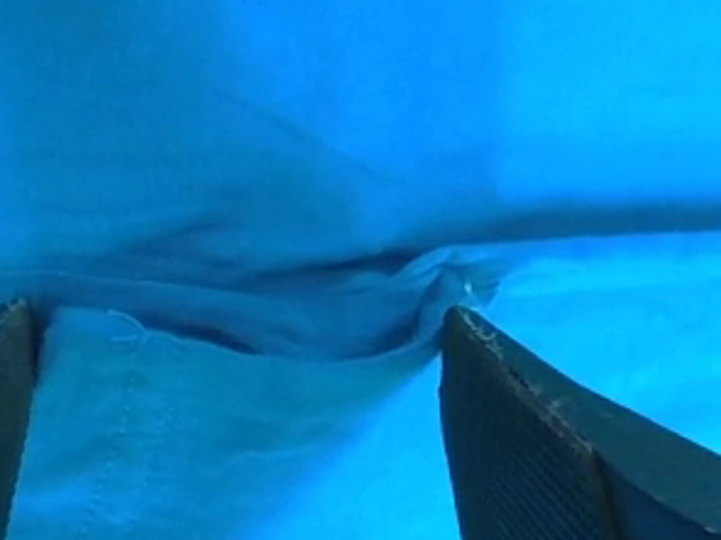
Pixel (x=206, y=277) and pixel (x=235, y=309): distance (centimeters)? Answer: 0.7 cm
Pixel (x=670, y=23) and pixel (x=668, y=252): distance (centimeters)? Answer: 4.5 cm
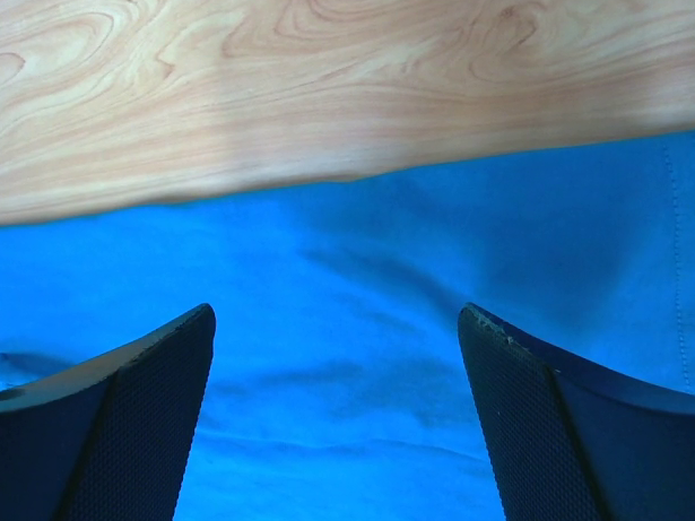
Pixel (x=658, y=148) and pixel (x=372, y=93): distance (centimeters)? Answer: 8.8 cm
Pixel (x=596, y=449) and pixel (x=335, y=1): distance (centimeters)? Answer: 14.5 cm
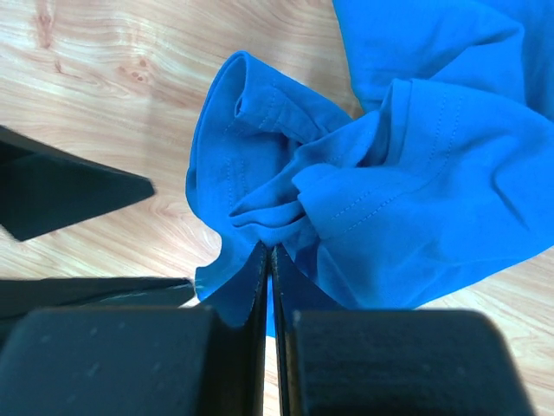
Pixel (x=183, y=111) and pixel (x=353, y=282): distance (centimeters)? Answer: 18.1 cm
Pixel (x=291, y=264) and pixel (x=396, y=246): distance (centimeters)? Answer: 5.2 cm
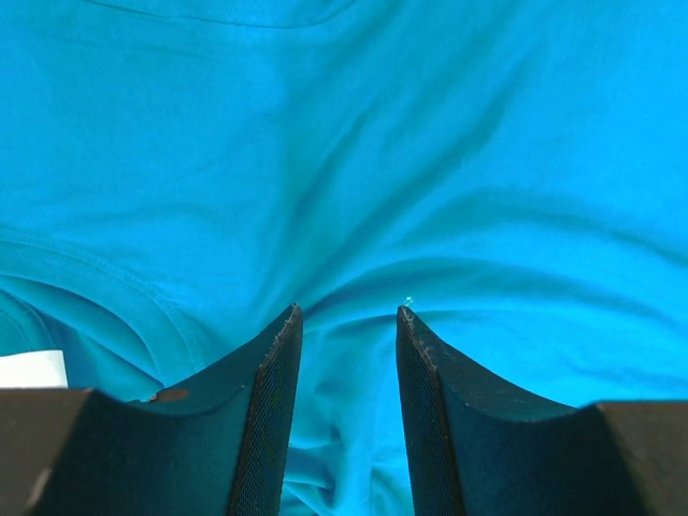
Pixel (x=568, y=345) and pixel (x=502, y=230): distance (centimeters)? Answer: 8.3 cm
Pixel (x=170, y=368) and pixel (x=579, y=403): distance (centimeters)? Answer: 23.5 cm
